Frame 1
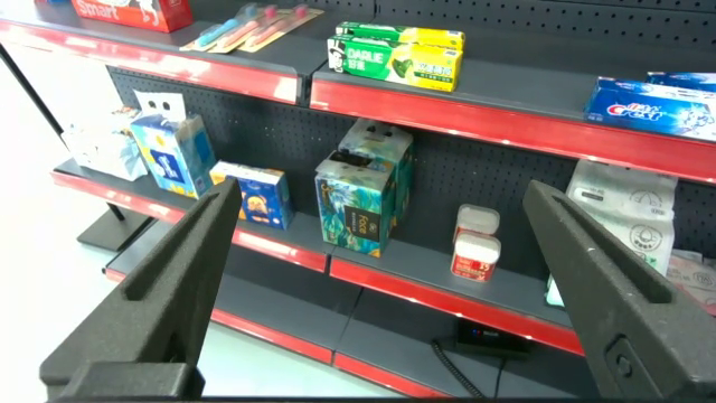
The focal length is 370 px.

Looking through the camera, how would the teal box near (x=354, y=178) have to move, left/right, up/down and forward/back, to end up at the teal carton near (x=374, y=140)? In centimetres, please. 4 to the right; 8 up; 8 forward
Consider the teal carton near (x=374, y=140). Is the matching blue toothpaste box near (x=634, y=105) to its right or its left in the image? right
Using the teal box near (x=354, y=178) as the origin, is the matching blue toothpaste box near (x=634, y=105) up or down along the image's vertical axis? up
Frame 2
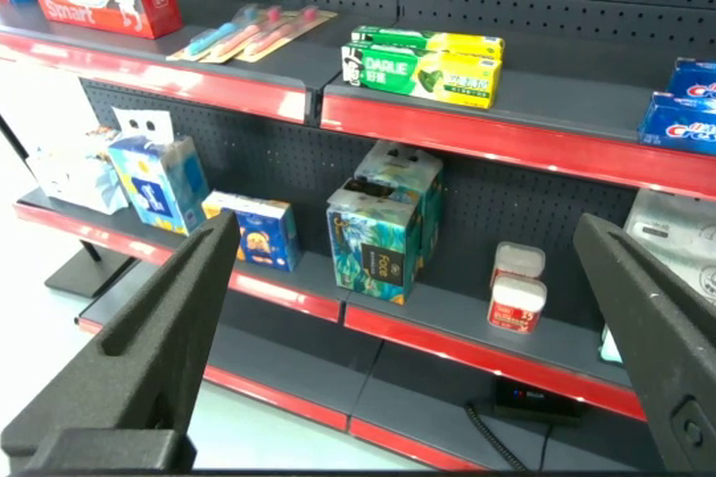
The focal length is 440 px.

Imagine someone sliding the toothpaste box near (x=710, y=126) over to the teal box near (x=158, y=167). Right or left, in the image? left
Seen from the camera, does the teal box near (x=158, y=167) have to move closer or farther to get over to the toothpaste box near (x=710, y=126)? closer
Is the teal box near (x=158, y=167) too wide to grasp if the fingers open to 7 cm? yep
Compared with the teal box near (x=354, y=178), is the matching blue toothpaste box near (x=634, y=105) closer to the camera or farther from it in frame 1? closer
